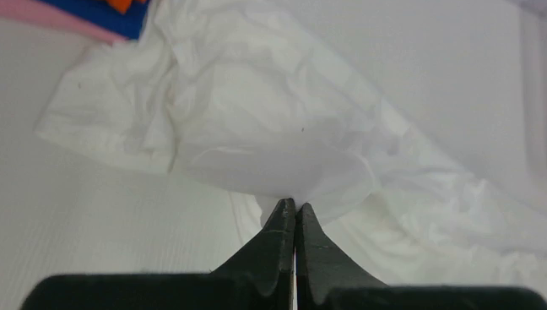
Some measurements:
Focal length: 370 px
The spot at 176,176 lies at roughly 379 mm from the camera.
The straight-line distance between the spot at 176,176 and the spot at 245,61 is 156 mm.
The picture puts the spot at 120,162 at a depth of 366 mm.
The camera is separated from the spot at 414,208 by 454 mm.
